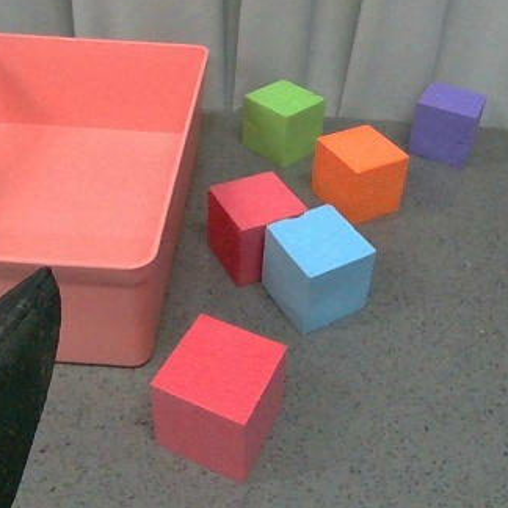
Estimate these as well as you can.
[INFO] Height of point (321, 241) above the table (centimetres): 6.1
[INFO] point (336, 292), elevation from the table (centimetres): 3.3
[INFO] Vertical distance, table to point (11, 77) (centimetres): 6.0
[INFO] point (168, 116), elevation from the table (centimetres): 2.6
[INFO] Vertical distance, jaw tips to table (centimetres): 26.9
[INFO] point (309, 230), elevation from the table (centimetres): 6.2
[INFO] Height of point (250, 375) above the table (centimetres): 5.7
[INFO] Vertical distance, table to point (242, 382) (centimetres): 5.6
